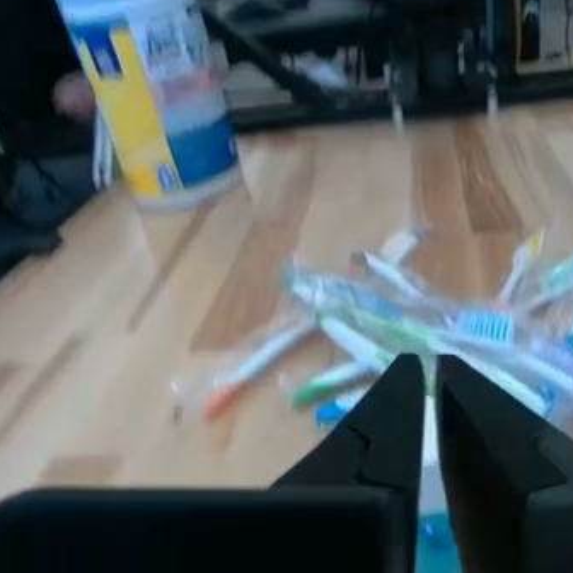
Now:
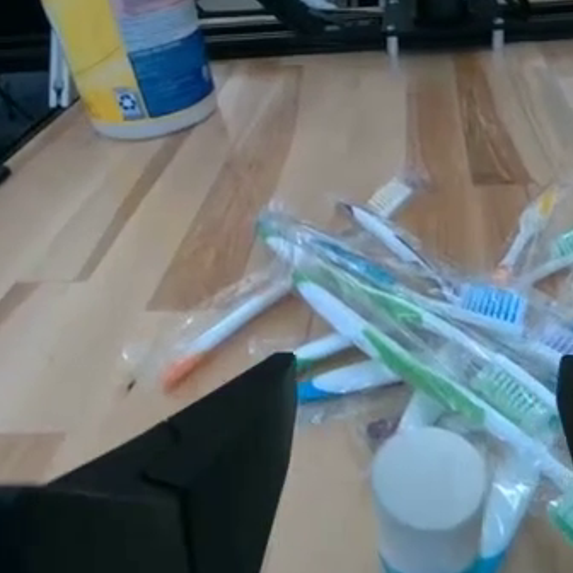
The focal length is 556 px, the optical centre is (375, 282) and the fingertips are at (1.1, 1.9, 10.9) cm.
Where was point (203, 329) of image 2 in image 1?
[239, 365]
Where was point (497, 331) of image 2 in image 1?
[491, 349]
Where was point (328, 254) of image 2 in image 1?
[345, 295]
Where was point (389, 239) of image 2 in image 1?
[398, 281]
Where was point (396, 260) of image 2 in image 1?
[404, 297]
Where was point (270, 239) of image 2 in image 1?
[294, 286]
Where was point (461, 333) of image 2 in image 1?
[461, 352]
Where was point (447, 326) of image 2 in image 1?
[449, 348]
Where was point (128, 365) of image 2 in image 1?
[175, 398]
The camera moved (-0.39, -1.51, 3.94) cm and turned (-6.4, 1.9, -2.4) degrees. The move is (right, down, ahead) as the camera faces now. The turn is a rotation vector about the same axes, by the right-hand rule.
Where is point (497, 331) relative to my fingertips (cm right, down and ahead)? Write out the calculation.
In image 1: (491, 349)
Lens distortion: small
With the camera's turn undone = (491, 349) rotated by (6.4, -1.9, 2.4) degrees = (470, 291)
Shift in y = 291 - 331 = -40 px
Pixels from centre = 291 - 282 = 9 px
Depth = (focal length × move down - pixels from centre × move ahead) / shift = (556 × (-1.51) - 9 × 3.94) / (-40) = (-839.56 - 35.46) / (-40) = -875.02 / (-40) = 21.9 cm
Right of the camera = (x - centre x) × depth / focal length = (497 - 375) × 21.9 / 556 = 4.8 cm
Down from the camera = (y - centre y) × depth / focal length = (331 - 282) × 21.9 / 556 = 1.9 cm
Offset = (right, down, depth) - fingertips = (4.8, 1.9, 21.9) - (1.1, 1.9, 10.9) = (3.7, 0.0, 11.0) cm
If I closed now, would that point be between the fingertips? no
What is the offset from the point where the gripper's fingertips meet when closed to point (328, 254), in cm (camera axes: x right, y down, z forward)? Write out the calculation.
In image 1: (345, 295)
Lens distortion: small
With the camera's turn undone = (345, 295) rotated by (6.4, -1.9, 2.4) degrees = (327, 231)
Shift in y = 231 - 254 = -23 px
Pixels from centre = 231 - 282 = -51 px
Depth = (focal length × move down - pixels from centre × move ahead) / shift = (556 × (-1.51) - (-51) × 3.94) / (-23) = (-839.56 - (-200.94)) / (-23) = -638.62 / (-23) = 27.8 cm
Right of the camera = (x - centre x) × depth / focal length = (328 - 375) × 27.8 / 556 = -2.4 cm
Down from the camera = (y - centre y) × depth / focal length = (254 - 282) × 27.8 / 556 = -1.4 cm
Offset = (right, down, depth) - fingertips = (-2.4, -1.4, 27.8) - (1.1, 1.9, 10.9) = (-3.5, -3.3, 16.9) cm
If I closed now, would that point be between the fingertips? no
